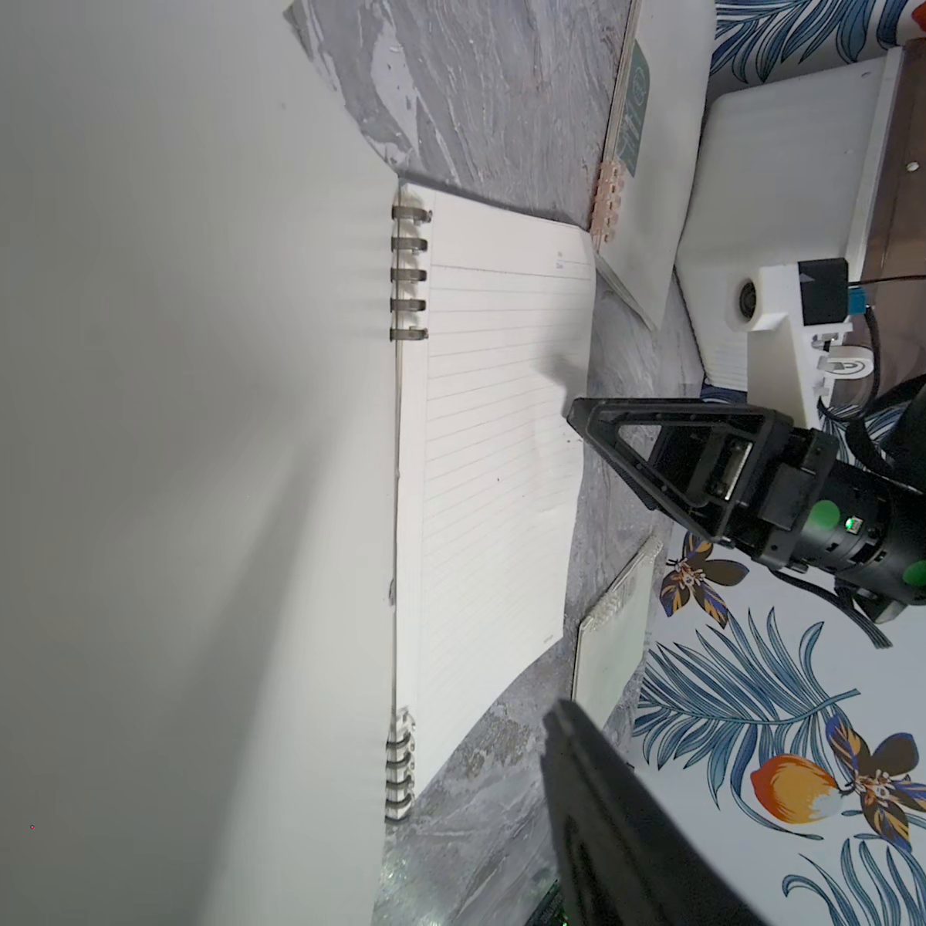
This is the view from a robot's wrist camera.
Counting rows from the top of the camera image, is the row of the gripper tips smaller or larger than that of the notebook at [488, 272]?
Larger
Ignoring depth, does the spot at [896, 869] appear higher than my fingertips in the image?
No
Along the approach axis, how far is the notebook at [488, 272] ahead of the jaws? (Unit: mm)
About 180 millimeters
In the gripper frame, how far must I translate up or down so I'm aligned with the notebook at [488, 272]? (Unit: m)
Up: 0.045 meters
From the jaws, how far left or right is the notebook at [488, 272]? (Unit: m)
Right: 0.032 meters
